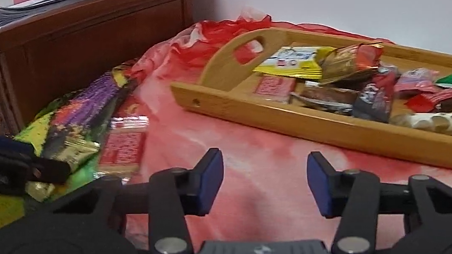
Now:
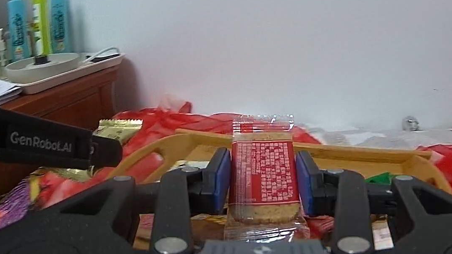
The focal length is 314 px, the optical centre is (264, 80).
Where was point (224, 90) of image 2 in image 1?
[306, 4]
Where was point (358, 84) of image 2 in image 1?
[434, 8]
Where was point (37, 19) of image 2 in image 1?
out of view
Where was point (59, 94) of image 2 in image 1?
out of view
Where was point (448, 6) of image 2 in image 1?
out of view
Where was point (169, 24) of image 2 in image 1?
out of view
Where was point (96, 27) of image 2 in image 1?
out of view
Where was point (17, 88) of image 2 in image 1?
out of view
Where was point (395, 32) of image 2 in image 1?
out of view
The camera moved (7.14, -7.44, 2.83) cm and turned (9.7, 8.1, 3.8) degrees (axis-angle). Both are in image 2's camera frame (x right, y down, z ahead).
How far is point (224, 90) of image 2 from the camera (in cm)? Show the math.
In image 1: (306, 4)
Lens distortion: small
With the camera's turn undone = (306, 4) rotated by (-9.7, -8.1, -3.8) degrees = (258, 58)
Disparity in x = 258 - 224 = 34 px
Pixels from centre = 258 - 264 = -6 px
Depth = (focal length · move right - pixels from centre · move ahead) / disparity = (314 · 7.14 - (-6) · 2.83) / 34 = (2241.96 - (-16.98)) / 34 = 2258.94 / 34 = 66.4 cm
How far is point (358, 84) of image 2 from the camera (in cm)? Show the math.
In image 1: (434, 8)
Lens distortion: too large to triangulate
Estimated depth ≈ 59.9 cm
